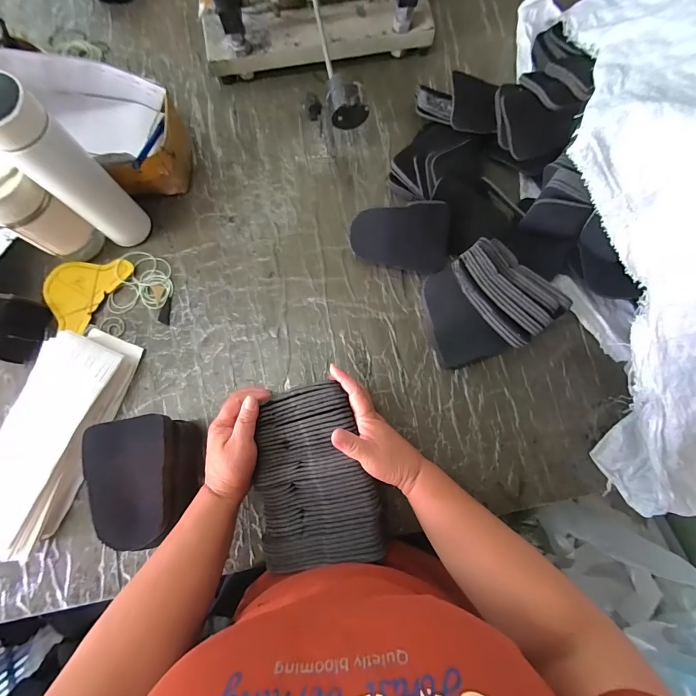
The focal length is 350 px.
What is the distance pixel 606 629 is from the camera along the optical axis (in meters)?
0.27

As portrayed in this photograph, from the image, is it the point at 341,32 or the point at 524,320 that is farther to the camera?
the point at 341,32

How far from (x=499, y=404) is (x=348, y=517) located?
267mm

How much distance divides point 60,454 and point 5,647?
0.67m

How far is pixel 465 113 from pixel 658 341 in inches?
15.55

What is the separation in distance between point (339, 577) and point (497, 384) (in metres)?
0.33

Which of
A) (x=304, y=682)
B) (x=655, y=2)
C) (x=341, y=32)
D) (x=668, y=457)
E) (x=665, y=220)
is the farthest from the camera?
(x=341, y=32)

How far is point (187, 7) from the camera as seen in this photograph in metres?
0.60

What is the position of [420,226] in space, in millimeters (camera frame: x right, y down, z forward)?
(105, -174, 502)

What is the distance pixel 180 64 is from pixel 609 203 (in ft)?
2.23

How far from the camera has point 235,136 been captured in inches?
22.38

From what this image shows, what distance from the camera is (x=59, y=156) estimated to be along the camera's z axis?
0.37 metres

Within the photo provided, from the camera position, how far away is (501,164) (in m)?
0.55

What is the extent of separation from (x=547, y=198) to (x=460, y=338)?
8.13 inches

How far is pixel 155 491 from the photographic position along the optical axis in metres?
0.40

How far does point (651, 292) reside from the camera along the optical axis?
0.37 metres

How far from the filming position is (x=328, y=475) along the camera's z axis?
0.39 meters

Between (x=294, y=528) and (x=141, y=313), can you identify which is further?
(x=141, y=313)

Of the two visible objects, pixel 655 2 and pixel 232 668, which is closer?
pixel 232 668

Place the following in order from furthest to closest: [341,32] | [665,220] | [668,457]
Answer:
[341,32] > [668,457] > [665,220]

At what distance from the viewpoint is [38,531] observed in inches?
17.06

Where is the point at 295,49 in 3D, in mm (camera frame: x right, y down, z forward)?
(-82, -467, 547)

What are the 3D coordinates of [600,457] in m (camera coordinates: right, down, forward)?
(0.343, 0.149, 0.477)
